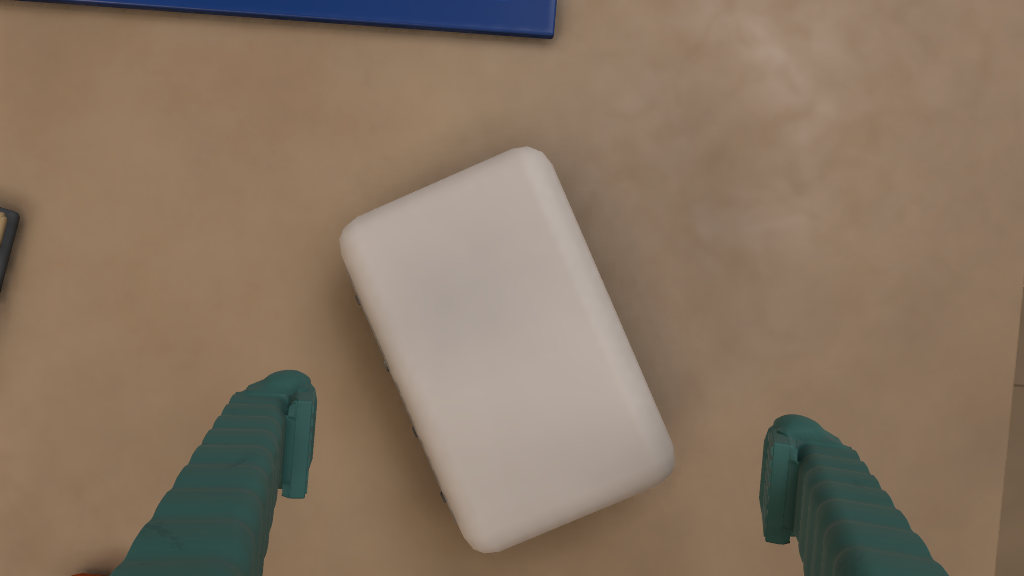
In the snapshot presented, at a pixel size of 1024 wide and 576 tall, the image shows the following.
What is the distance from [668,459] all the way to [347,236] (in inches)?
7.75

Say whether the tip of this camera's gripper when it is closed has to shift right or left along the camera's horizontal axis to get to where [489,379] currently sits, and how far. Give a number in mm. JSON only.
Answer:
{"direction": "left", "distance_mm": 22}

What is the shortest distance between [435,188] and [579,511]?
0.585 ft

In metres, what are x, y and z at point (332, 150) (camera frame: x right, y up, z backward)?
(-0.111, 0.085, -0.416)

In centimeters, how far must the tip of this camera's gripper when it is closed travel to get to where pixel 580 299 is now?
7.7

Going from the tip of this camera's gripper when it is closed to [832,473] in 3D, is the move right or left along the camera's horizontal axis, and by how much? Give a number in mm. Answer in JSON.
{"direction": "right", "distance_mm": 95}

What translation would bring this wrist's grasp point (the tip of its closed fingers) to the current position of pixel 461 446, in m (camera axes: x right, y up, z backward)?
(-0.036, -0.010, -0.041)

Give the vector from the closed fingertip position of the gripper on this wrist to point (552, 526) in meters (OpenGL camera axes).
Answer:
(0.010, -0.052, -0.046)

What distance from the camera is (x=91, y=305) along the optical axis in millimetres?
422

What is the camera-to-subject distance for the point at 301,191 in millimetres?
417

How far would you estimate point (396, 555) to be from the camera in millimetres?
419

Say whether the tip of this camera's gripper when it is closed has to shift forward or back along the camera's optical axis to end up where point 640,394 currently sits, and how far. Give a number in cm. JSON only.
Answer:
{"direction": "forward", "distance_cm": 4.2}

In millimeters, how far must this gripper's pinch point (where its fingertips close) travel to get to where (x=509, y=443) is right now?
43

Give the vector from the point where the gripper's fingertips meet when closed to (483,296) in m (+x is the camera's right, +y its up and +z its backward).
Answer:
(-0.025, 0.065, -0.039)

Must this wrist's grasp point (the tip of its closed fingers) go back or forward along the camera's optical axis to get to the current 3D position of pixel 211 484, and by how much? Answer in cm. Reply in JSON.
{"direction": "back", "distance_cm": 13.4}

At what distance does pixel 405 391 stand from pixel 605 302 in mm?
111

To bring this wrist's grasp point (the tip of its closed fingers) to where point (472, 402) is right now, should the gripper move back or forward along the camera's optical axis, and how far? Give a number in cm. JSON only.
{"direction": "forward", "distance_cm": 4.0}

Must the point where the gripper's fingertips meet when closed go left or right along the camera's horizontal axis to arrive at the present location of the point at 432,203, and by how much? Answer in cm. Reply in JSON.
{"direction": "left", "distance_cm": 5.0}

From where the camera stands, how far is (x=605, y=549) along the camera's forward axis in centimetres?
41.5

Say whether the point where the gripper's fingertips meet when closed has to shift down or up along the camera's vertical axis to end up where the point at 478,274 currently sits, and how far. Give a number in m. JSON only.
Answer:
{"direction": "up", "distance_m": 0.076}
